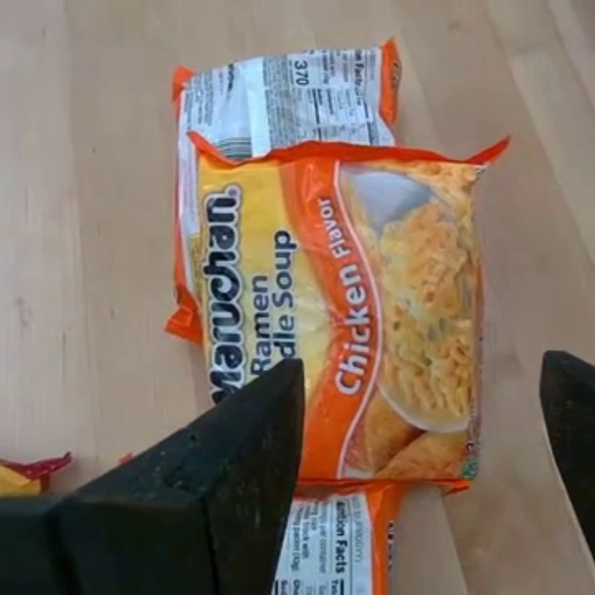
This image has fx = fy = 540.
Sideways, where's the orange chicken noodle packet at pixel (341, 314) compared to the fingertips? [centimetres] 1.9 centimetres to the left.
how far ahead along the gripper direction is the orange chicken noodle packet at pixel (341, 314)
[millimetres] Roughly 80 millimetres ahead of the tips.
